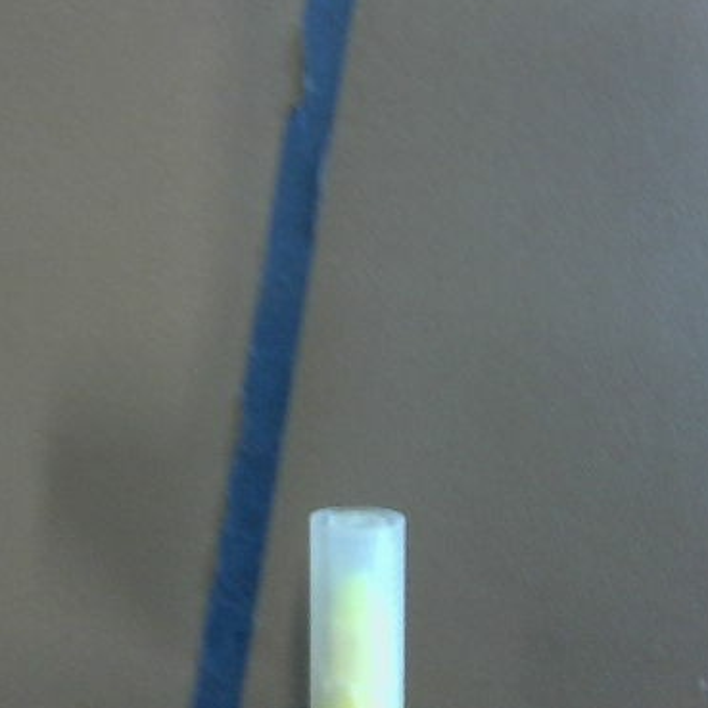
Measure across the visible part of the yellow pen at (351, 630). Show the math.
Real span ≈ 1.5 cm
Edge pixels: (309, 630), (403, 630)
Apparent span = 403 − 309 = 94 px
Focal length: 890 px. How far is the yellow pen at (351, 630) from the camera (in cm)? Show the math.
Depth = focal length × real span / apparent span = 890 × 1.5 / 94 = 14.2 cm
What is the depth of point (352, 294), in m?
0.184
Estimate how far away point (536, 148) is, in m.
0.186
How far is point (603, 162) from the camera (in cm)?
18.6
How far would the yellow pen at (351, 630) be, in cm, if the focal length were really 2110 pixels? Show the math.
Depth = focal length × real span / apparent span = 2110 × 1.5 / 94 = 33.7 cm
